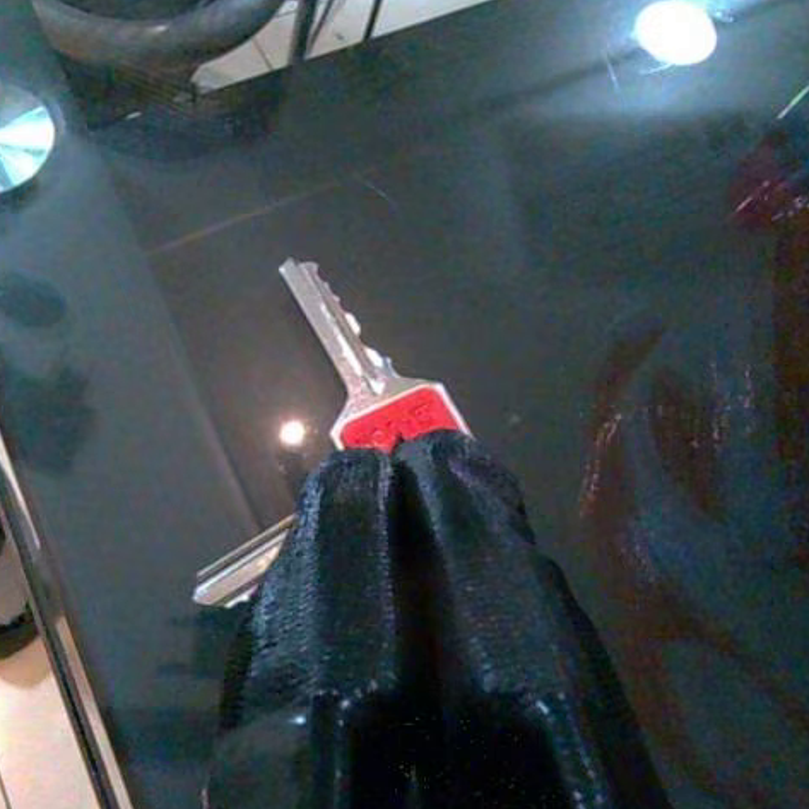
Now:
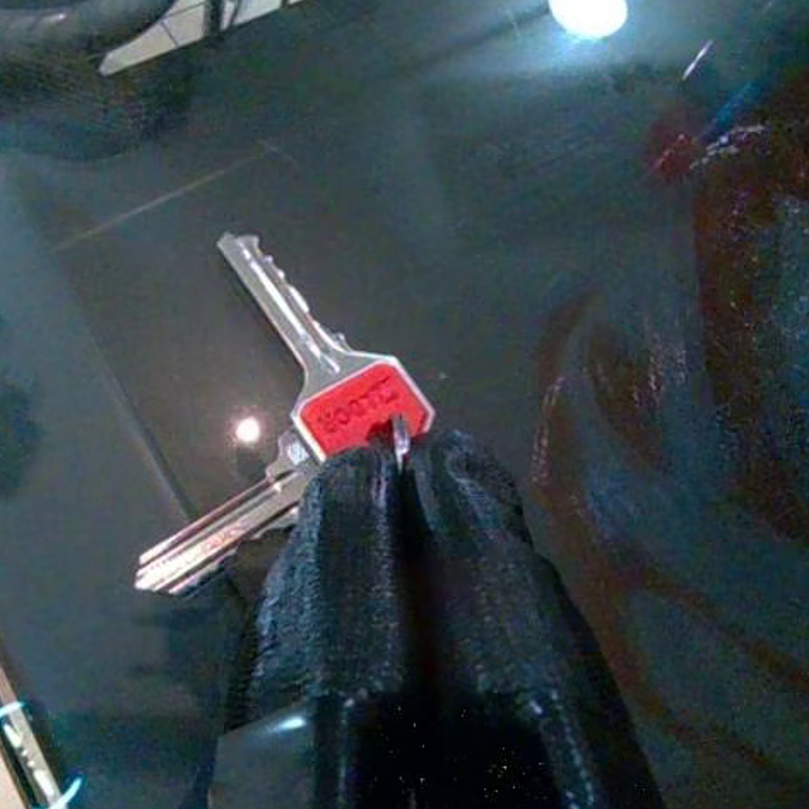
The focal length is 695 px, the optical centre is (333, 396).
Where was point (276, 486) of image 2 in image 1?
hidden
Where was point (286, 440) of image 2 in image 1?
hidden
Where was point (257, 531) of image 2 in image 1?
hidden
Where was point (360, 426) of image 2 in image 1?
hidden
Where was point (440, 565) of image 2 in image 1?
on the gripper
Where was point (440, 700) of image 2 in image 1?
on the gripper
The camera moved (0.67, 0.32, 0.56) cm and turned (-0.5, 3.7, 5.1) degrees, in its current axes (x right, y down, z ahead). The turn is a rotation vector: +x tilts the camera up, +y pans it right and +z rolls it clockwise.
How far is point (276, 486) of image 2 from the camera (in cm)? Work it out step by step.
In image 1: hidden, so can't triangulate
Estimated depth: about 11.9 cm
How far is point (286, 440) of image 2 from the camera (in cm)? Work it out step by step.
In image 1: hidden, so can't triangulate
Estimated depth: about 12.1 cm
